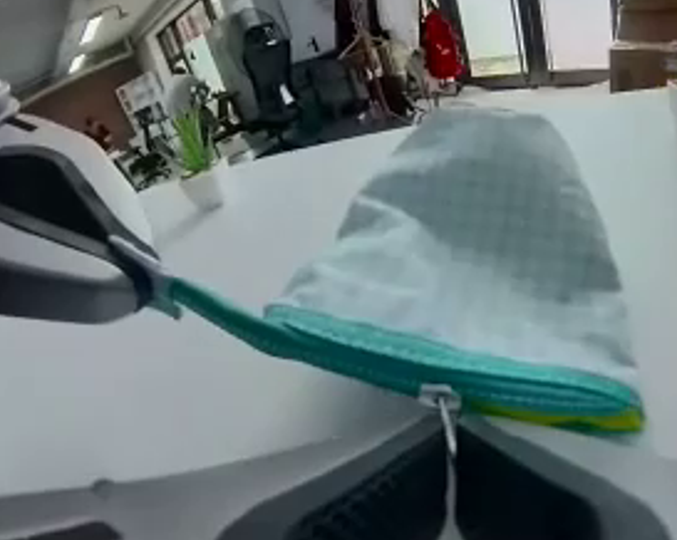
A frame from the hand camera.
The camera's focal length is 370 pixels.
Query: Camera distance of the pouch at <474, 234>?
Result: About 16.5 cm
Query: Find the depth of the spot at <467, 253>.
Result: About 16.2 cm
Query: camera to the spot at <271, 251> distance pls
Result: About 31.5 cm
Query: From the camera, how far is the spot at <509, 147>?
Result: About 16.9 cm
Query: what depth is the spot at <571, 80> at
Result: About 241.8 cm
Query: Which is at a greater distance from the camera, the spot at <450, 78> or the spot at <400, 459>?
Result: The spot at <450, 78>
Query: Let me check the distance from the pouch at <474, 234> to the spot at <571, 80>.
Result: About 327.0 cm
